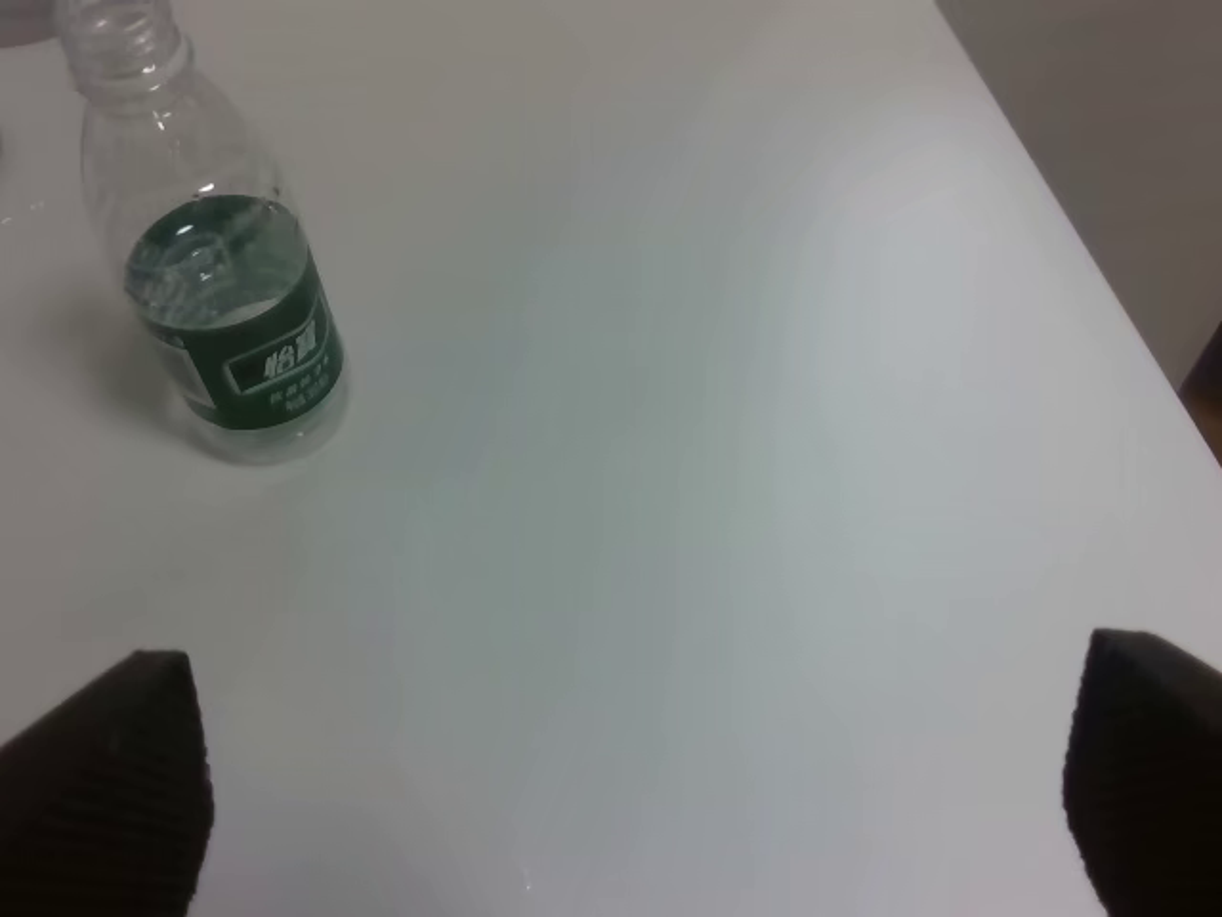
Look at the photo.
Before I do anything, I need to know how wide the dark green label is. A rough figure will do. ~2 inches
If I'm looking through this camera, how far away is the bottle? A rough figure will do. ~12 inches
